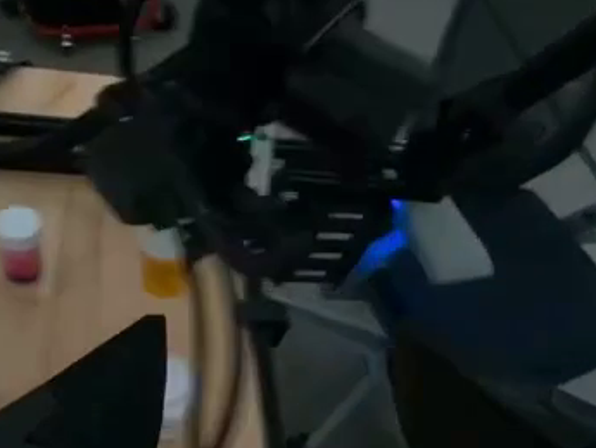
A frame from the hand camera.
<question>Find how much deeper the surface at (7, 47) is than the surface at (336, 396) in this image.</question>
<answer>approximately 51.8 cm</answer>
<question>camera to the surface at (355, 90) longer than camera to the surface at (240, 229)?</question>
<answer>no</answer>
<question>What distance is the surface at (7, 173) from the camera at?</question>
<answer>approximately 59.1 cm</answer>
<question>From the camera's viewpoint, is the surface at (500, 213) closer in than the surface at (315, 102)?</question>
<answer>no</answer>
